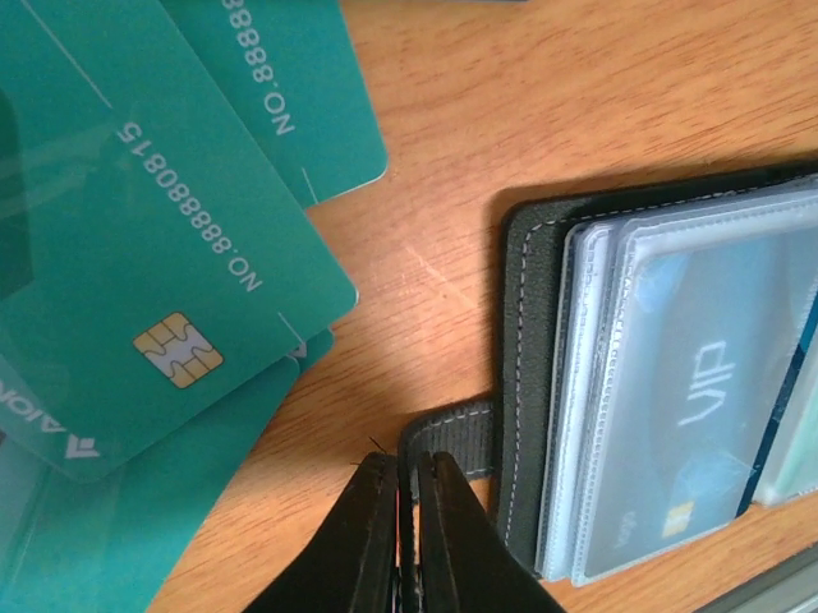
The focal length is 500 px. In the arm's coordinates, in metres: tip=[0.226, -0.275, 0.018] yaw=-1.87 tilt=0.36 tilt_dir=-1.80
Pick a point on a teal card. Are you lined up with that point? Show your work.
Teal card: pixel (279, 56)
Where the gripper would land: (405, 474)
Error right in the picture ~ -0.016 m
Error up in the picture ~ 0.073 m
Picture right, in the arm's axes = (cos(yaw), sin(yaw)) = (cos(-1.87), sin(-1.87)) = (-0.295, -0.956)
Picture up, in the arm's axes = (-sin(yaw), cos(yaw)) = (0.956, -0.295)
Move = error right * picture right + error up * picture up = -0.016 * (-0.295, -0.956) + 0.073 * (0.956, -0.295) = (0.075, -0.006) m
Goal = tip + move = (0.226, -0.275) + (0.075, -0.006) = (0.301, -0.281) m
Distance to move = sqrt(0.075**2 + (-0.006)**2) = 0.075 m
Lined up (within 0.02 m)? 0.075 >= 0.02, so no
